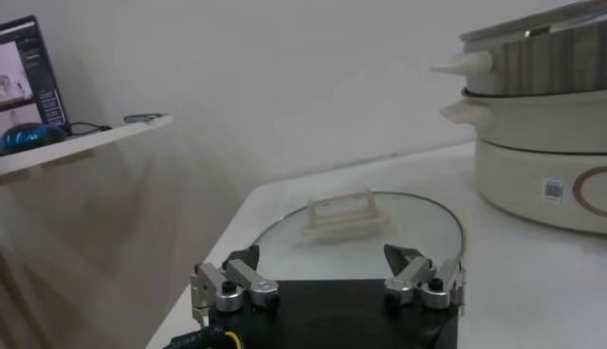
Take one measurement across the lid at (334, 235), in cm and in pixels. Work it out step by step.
Real span: about 29.2 cm
Edges: (259, 237), (464, 233)
Span in the image = sqrt((464 - 259)^2 + (237 - 233)^2) = 205 px
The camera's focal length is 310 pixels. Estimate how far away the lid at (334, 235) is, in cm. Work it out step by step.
Depth = focal length * real span / span in the image = 310 * 29.2 / 205 = 44.2 cm
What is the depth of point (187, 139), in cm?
77.2
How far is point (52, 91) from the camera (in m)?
0.678
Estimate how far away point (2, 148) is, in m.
0.462
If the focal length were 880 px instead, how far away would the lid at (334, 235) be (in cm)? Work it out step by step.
Depth = focal length * real span / span in the image = 880 * 29.2 / 205 = 125.3 cm
